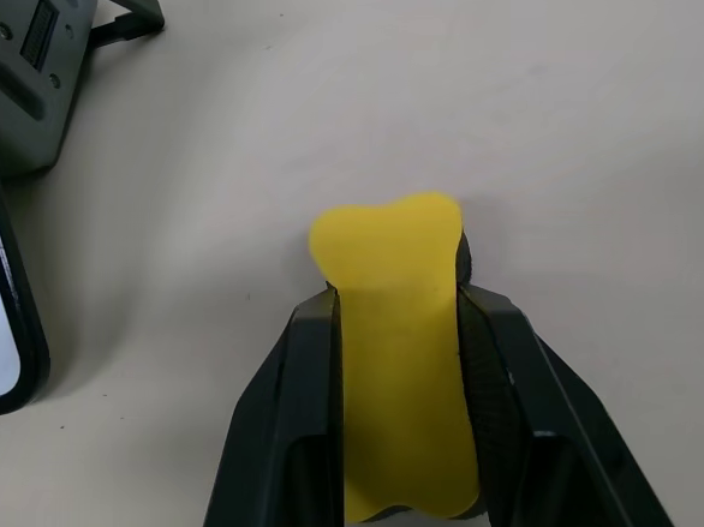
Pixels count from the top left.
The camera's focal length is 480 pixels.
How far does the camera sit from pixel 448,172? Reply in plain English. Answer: The camera sees pixel 448,172 at a depth of 0.128m.
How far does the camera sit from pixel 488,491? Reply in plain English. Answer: The camera sees pixel 488,491 at a depth of 0.075m.
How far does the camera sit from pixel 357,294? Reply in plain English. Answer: The camera sees pixel 357,294 at a depth of 0.094m.
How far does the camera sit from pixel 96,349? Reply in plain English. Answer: The camera sees pixel 96,349 at a depth of 0.124m.
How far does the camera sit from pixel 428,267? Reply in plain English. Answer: The camera sees pixel 428,267 at a depth of 0.096m.
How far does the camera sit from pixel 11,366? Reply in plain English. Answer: The camera sees pixel 11,366 at a depth of 0.107m.
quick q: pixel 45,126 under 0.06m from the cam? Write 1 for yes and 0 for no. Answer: 0
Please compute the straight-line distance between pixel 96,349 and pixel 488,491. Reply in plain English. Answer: A straight line from pixel 96,349 to pixel 488,491 would be 0.102m long.
